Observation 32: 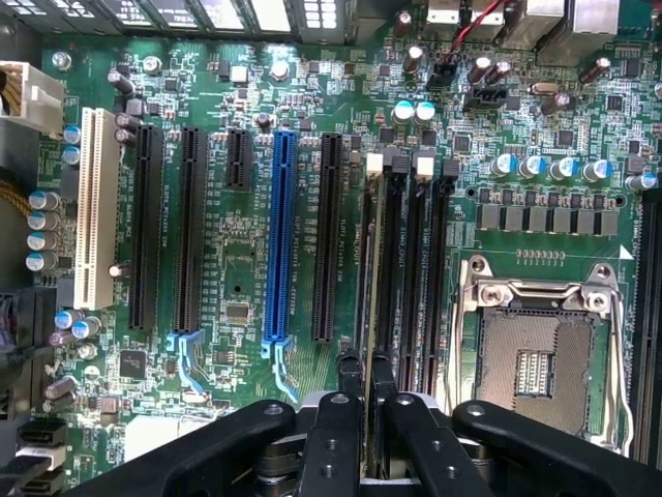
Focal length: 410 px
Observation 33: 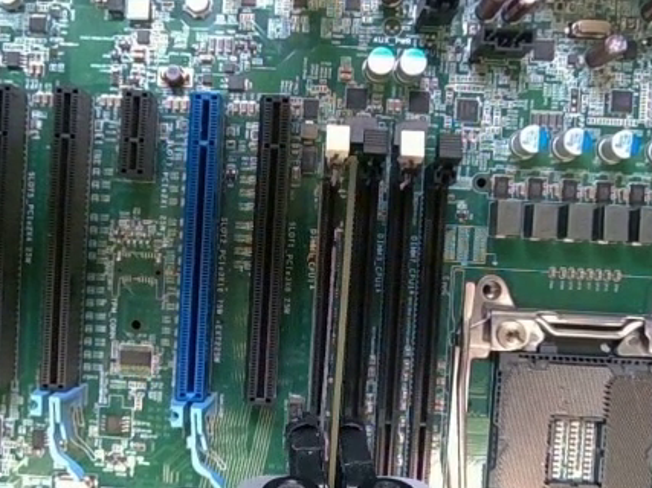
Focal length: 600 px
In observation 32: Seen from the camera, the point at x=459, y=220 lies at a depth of 182 millimeters.
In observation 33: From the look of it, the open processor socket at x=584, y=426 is 184 millimeters from the camera.
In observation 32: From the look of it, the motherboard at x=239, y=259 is 185 millimeters from the camera.
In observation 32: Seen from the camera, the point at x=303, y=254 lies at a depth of 184 millimeters.
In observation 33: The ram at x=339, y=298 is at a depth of 178 millimeters.
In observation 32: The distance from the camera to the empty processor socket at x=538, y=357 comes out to 181 millimeters.
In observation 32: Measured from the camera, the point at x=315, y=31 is 171 millimeters away.
